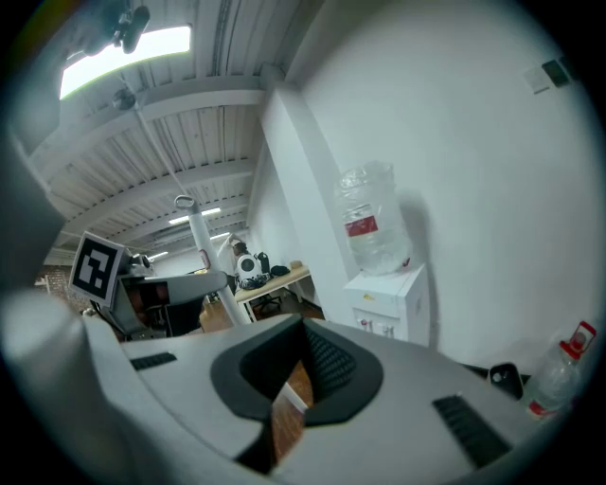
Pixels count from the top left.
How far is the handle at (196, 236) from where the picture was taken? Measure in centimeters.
17.3 cm or so.
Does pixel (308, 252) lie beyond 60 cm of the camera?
Yes.
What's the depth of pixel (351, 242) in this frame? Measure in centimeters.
I'd estimate 59.5 cm.
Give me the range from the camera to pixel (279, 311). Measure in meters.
About 2.491 m from the camera.
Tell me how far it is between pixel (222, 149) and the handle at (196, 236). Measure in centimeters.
I'd say 284.6 cm.
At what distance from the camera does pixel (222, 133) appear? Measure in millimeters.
The depth is 1761 mm.
